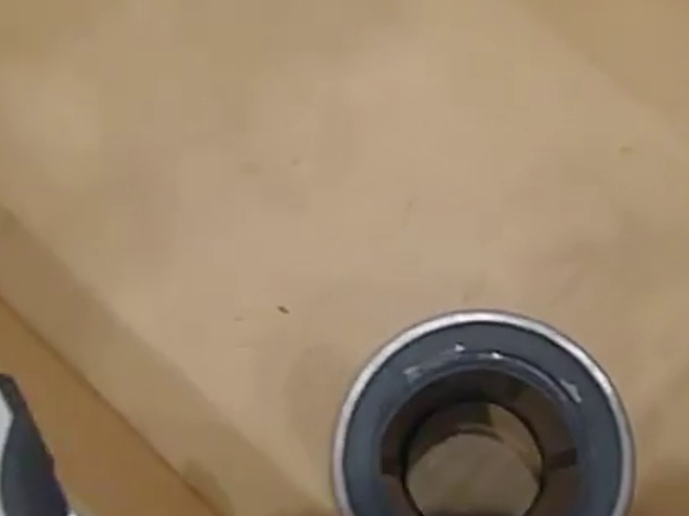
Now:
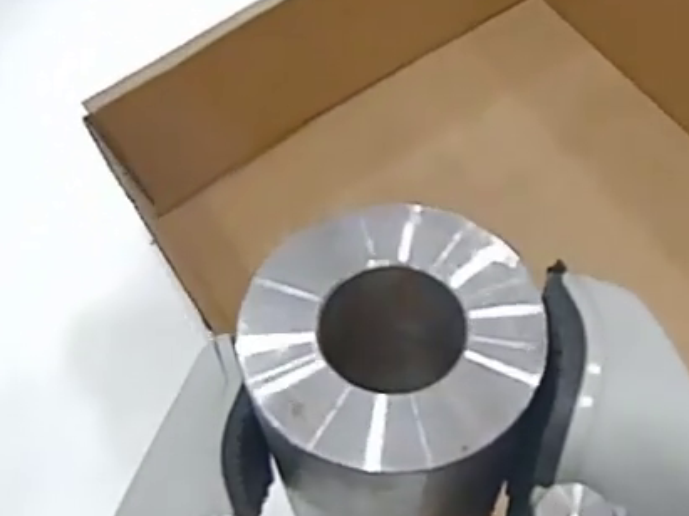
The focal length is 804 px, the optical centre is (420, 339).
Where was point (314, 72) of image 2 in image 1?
out of view
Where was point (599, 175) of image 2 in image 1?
out of view
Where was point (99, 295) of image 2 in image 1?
out of view
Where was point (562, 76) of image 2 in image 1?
out of view
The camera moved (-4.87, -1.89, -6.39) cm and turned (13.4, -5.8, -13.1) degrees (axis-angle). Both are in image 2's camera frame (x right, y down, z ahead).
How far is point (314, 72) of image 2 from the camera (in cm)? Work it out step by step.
In image 1: out of view, so can't triangulate
Depth ≈ 32.9 cm
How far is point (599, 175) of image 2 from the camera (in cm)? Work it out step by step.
In image 1: out of view, so can't triangulate
Depth ≈ 32.5 cm
